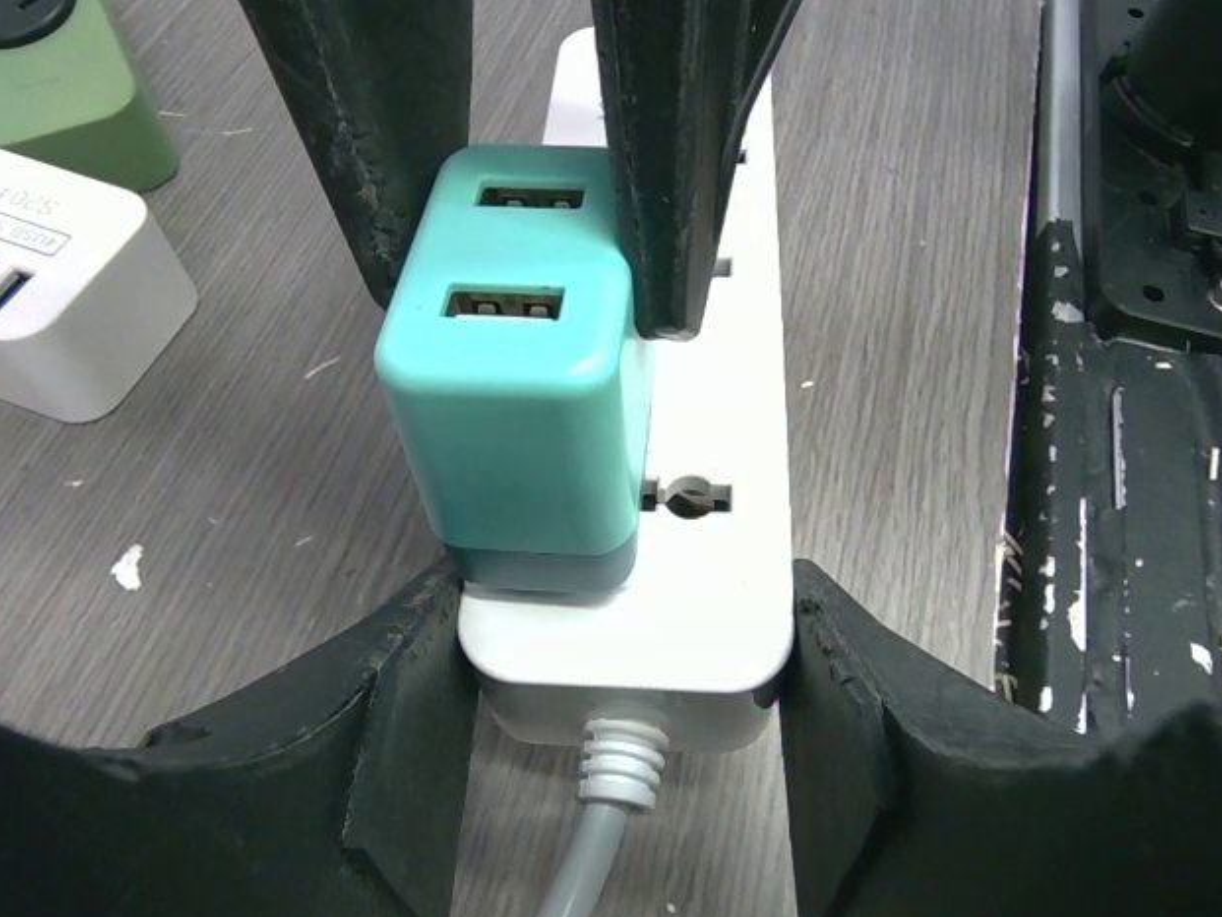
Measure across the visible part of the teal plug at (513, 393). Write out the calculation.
Actual span ≈ 5.5 cm
Opposite edges: (513, 146), (513, 587)
Span in pixels = 587 - 146 = 441 px
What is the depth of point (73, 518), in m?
0.191
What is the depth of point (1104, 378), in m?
0.233
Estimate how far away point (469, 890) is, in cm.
16.0
